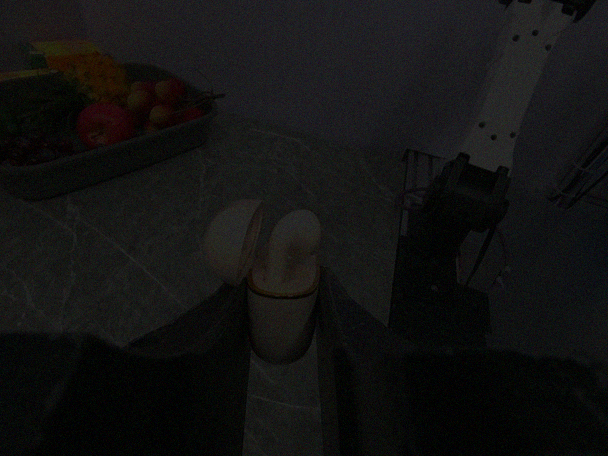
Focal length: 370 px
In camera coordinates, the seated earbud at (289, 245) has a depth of eleven centimetres.
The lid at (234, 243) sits eleven centimetres from the camera.
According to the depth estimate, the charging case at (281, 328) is eleven centimetres from the camera.
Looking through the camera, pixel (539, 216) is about sixty-six centimetres away.
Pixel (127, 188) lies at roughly fifty-three centimetres from the camera.
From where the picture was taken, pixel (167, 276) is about forty-three centimetres away.
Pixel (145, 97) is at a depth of sixty centimetres.
